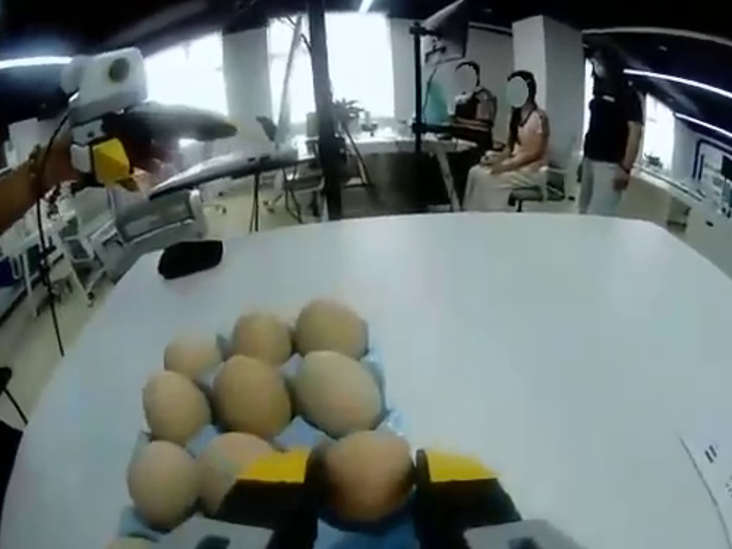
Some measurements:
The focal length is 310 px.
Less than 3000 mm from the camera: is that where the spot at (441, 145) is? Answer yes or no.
Yes
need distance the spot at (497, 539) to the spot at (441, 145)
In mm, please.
2025
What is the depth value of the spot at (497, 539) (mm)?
42
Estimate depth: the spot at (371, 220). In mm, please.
482
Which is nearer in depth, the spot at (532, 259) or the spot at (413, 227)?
spot at (532, 259)
